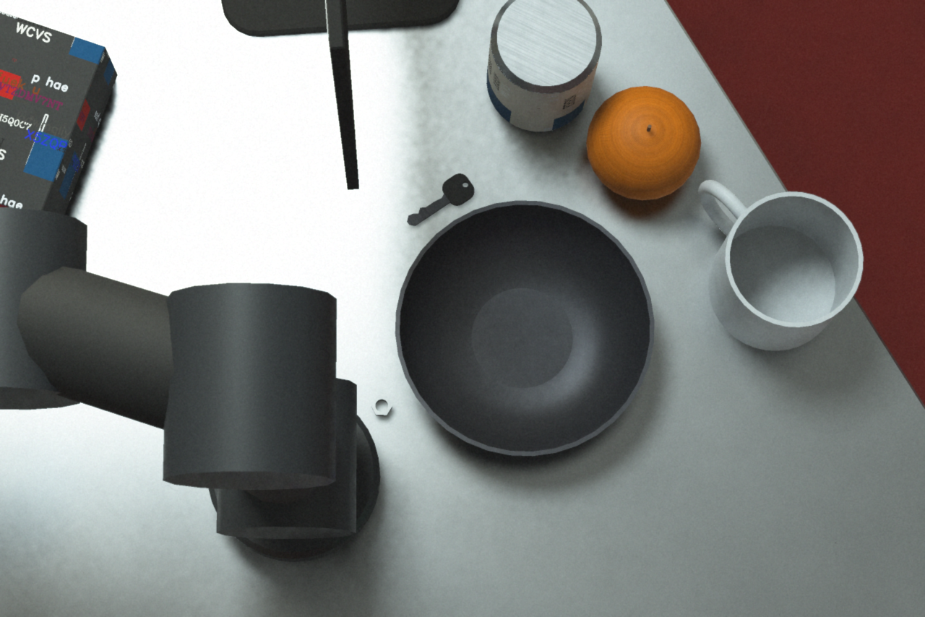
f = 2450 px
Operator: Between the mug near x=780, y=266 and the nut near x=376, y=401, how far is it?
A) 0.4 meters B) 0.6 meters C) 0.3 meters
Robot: C
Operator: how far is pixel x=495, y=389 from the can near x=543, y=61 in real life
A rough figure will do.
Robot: 0.2 meters
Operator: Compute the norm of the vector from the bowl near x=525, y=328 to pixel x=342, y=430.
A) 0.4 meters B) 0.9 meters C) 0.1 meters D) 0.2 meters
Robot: D
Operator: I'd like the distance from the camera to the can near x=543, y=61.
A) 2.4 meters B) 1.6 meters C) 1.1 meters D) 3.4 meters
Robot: B
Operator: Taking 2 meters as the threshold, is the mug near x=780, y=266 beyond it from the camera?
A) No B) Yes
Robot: A
